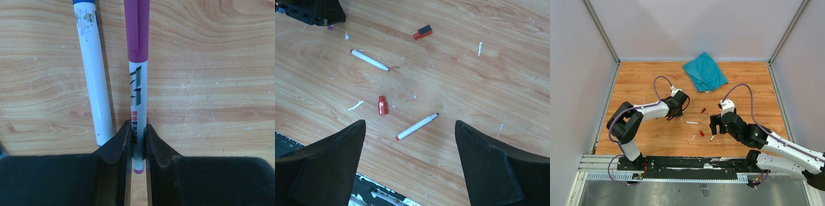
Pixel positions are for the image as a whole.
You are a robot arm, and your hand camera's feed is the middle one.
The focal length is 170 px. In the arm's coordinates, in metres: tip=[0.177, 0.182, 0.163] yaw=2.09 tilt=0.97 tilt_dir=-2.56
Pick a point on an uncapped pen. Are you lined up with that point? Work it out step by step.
Uncapped pen: pixel (417, 126)
Where the gripper would land if lowered vertically: (415, 121)
Offset right in the image ~ 0.004 m
Offset up in the image ~ -0.009 m
Image right, in the arm's axes = (cos(yaw), sin(yaw)) = (cos(2.09), sin(2.09)) = (-0.496, 0.868)
Image up, in the arm's axes = (-sin(yaw), cos(yaw)) = (-0.868, -0.496)
Move = offset right * image right + offset up * image up = 0.004 * (-0.496, 0.868) + (-0.009) * (-0.868, -0.496) = (0.006, 0.008) m
New position = tip + move = (0.177, 0.182) + (0.006, 0.008) = (0.183, 0.190) m
Distance to move = sqrt(0.006**2 + 0.008**2) = 0.010 m
Lined up (within 0.02 m)? 0.010 < 0.02, so yes
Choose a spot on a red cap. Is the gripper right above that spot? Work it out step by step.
Red cap: pixel (381, 105)
Where the gripper would land if lowered vertically: (415, 121)
Offset right in the image ~ -0.058 m
Offset up in the image ~ 0.029 m
Image right, in the arm's axes = (cos(yaw), sin(yaw)) = (cos(2.09), sin(2.09)) = (-0.496, 0.868)
Image up, in the arm's axes = (-sin(yaw), cos(yaw)) = (-0.868, -0.496)
Move = offset right * image right + offset up * image up = -0.058 * (-0.496, 0.868) + 0.029 * (-0.868, -0.496) = (0.004, -0.065) m
New position = tip + move = (0.177, 0.182) + (0.004, -0.065) = (0.181, 0.117) m
Distance to move = sqrt(0.004**2 + (-0.065)**2) = 0.065 m
Lined up (within 0.02 m)? 0.065 >= 0.02, so no
